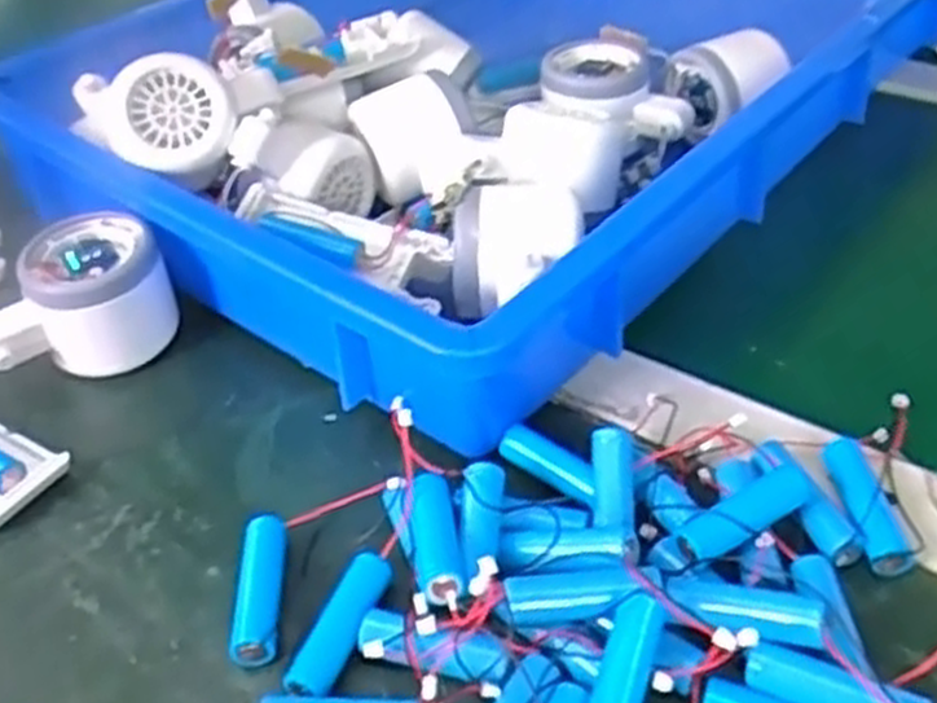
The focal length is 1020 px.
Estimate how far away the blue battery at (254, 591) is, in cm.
34.4
